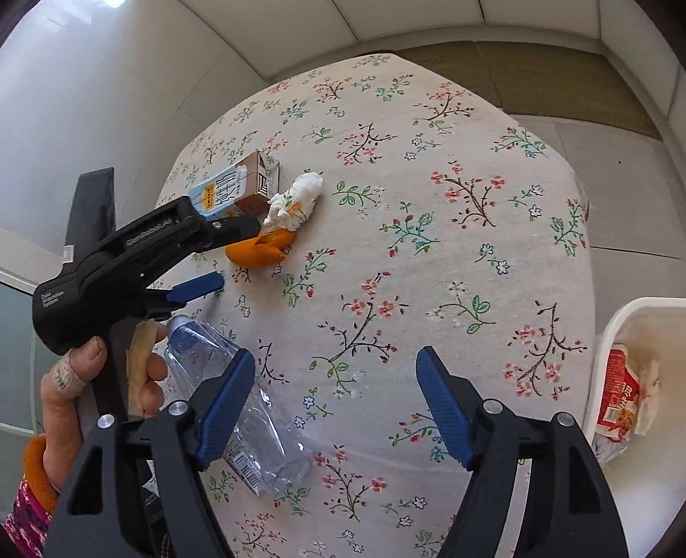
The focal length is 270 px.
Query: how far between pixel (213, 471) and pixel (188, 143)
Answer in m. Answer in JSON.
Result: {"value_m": 0.767}
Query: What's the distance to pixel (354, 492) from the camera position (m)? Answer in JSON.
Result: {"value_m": 0.142}
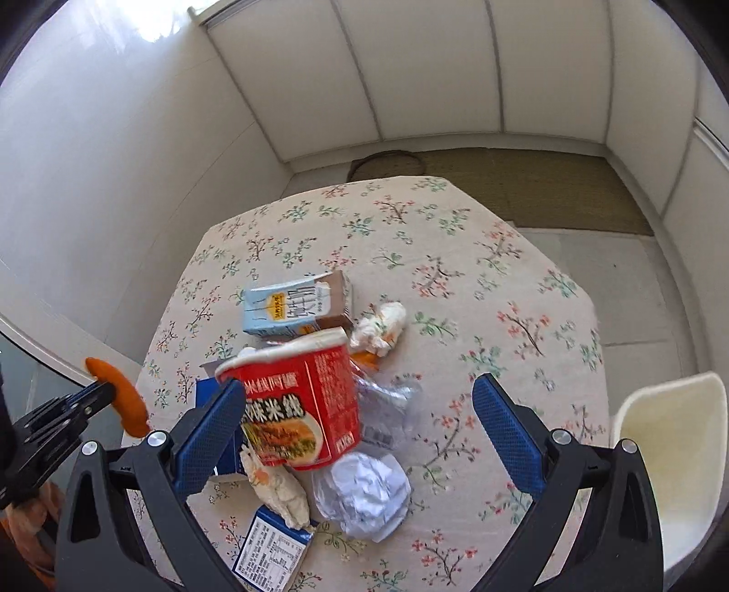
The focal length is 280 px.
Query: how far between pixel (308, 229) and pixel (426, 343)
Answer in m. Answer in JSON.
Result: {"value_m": 0.221}
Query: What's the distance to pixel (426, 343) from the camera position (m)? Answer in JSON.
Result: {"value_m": 0.253}
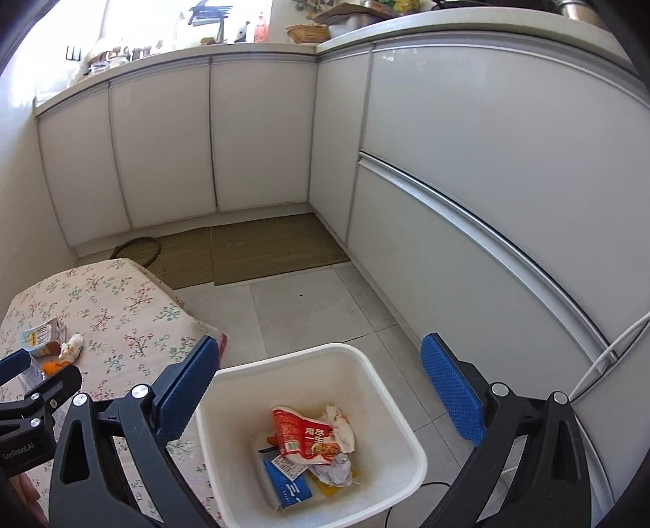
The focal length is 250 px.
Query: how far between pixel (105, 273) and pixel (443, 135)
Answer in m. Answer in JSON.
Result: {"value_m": 0.714}
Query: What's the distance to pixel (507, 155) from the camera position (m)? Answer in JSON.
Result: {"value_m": 0.262}
